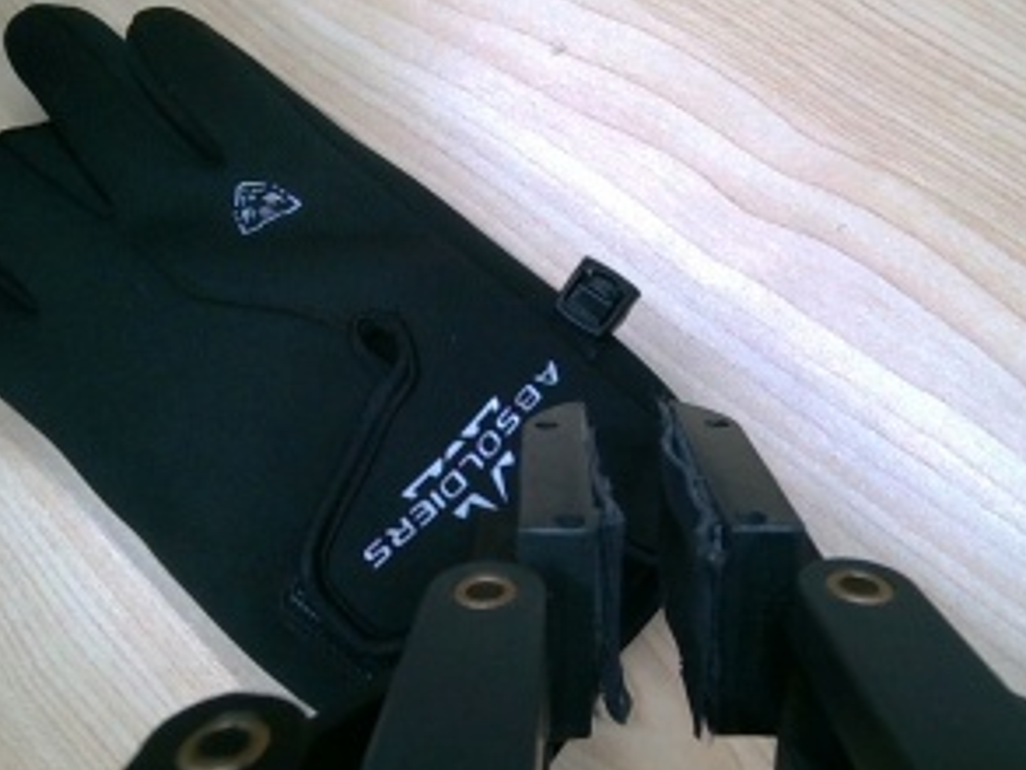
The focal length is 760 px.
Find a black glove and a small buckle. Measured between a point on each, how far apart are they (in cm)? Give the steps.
Black glove: pixel (278, 351), depth ≈ 15.9 cm
Small buckle: pixel (600, 295), depth ≈ 16.0 cm
Difference in the image plane ≈ 6.8 cm
Depth difference = 16.0 - 15.9 = 0.1 cm
Distance = √(difference in the image plane² + depth difference²) = √(6.8² + 0.1²) = 6.8 cm
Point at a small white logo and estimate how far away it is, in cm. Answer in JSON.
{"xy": [264, 201], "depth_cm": 16.9}
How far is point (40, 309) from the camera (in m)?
0.168
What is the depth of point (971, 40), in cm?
20.2
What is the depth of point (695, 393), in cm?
18.0
